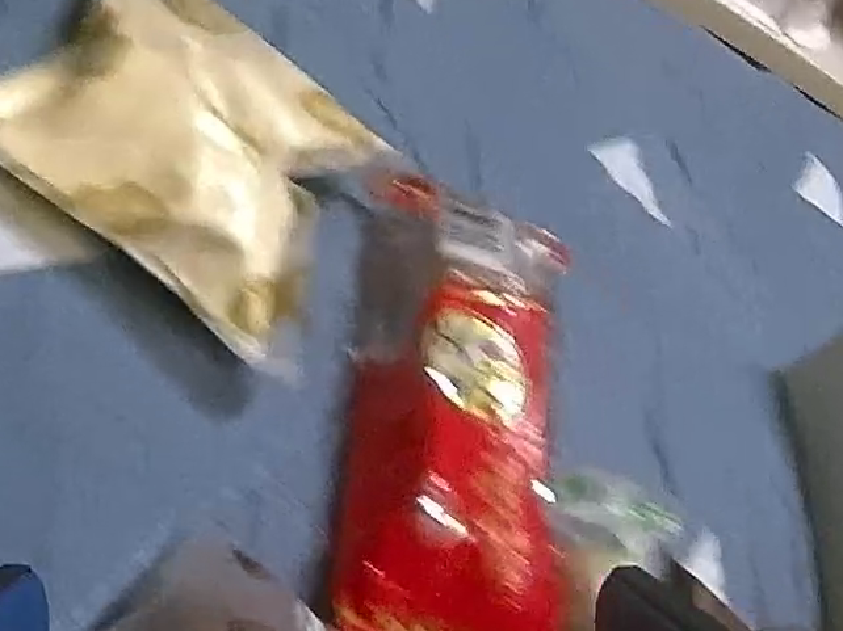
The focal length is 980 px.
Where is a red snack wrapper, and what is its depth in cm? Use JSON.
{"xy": [445, 558], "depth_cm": 18.3}
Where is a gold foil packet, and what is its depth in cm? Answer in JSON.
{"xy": [162, 126], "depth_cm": 19.8}
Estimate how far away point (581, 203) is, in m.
0.307
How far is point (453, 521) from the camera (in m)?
0.185
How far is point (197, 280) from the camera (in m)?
0.196
